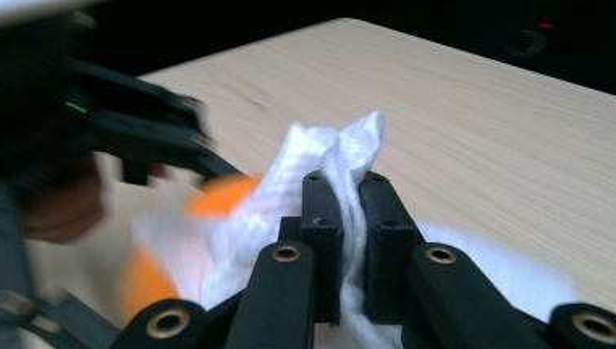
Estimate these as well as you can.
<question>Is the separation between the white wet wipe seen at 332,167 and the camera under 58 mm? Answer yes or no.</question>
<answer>no</answer>
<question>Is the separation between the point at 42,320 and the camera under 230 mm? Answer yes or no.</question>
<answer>yes</answer>
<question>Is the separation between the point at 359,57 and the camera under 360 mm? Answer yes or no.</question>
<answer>no</answer>
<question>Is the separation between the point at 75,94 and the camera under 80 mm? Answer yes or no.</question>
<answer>no</answer>
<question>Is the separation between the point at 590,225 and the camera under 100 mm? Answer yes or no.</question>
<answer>no</answer>
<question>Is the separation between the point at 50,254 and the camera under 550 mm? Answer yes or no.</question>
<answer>yes</answer>
